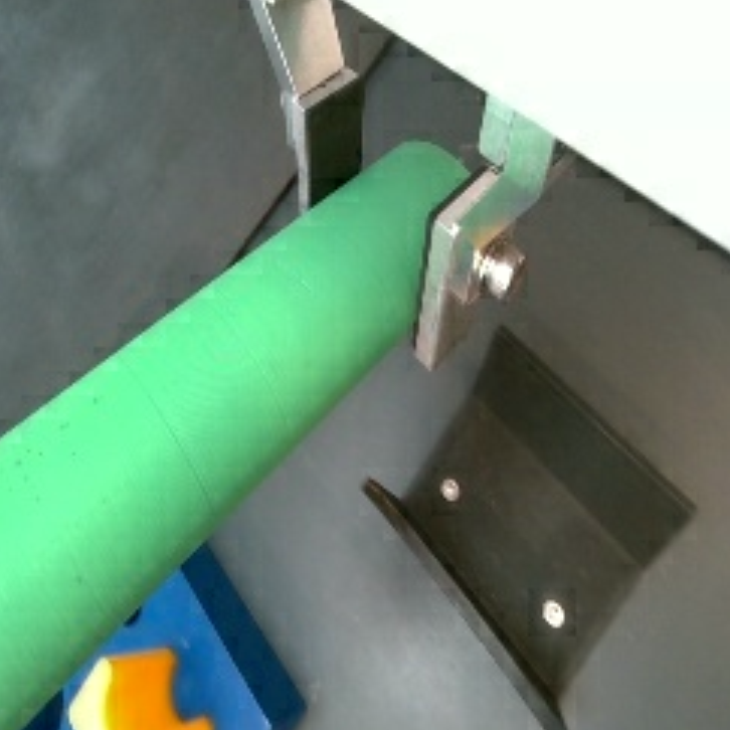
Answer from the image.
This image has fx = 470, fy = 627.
How far does the camera sit from pixel (173, 22)?
1. 601 mm
2. 119 mm
3. 350 mm
4. 204 mm
Answer: 3
How far from the camera would you say pixel (653, 402) is?
1. 281 mm
2. 173 mm
Answer: 1
i need the depth for pixel (466, 447)
1. 109 mm
2. 65 mm
3. 300 mm
4. 181 mm
Answer: 3
Pixel (535, 387) — depth?
1. 92 mm
2. 158 mm
3. 272 mm
Answer: 3
